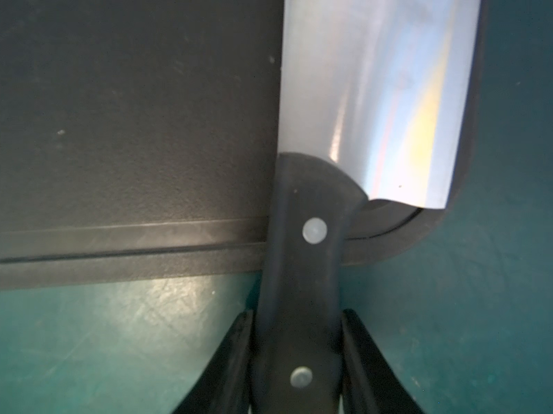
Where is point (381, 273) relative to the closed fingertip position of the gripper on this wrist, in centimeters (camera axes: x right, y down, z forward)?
(3.6, -2.2, 0.3)

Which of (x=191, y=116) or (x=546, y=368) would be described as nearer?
(x=191, y=116)

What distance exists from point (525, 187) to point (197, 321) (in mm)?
150

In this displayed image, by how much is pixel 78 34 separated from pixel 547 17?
17.3cm

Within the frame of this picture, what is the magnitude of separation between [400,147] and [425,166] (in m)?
0.01

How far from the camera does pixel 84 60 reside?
3.14 inches

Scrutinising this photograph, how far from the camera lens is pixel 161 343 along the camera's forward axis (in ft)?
0.33

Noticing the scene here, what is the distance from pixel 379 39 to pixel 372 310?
9.9 centimetres

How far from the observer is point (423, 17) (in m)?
0.08

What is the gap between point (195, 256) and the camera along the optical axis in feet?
0.30

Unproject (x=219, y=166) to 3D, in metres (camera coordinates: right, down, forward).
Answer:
(-0.021, -0.014, 0.088)

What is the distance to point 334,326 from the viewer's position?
3.08 inches

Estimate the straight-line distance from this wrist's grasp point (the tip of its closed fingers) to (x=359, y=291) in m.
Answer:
0.03

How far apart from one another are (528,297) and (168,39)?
0.601ft

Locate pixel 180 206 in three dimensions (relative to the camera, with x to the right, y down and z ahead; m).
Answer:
(-0.036, 0.000, 0.089)

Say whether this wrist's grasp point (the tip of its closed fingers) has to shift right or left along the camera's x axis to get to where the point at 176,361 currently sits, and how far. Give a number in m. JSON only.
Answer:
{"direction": "left", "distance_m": 0.051}

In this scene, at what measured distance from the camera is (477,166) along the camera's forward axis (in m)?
0.09

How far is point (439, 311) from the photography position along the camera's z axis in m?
0.10

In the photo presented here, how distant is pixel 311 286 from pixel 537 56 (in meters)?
0.12

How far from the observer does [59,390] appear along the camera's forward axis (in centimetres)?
10.0

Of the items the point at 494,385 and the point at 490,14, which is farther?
the point at 494,385

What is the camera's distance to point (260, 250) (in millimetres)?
94

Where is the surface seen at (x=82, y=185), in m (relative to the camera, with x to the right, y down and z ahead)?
(-0.069, -0.007, 0.086)

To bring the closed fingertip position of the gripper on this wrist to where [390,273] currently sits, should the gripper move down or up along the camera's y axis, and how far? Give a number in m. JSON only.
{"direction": "up", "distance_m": 0.022}
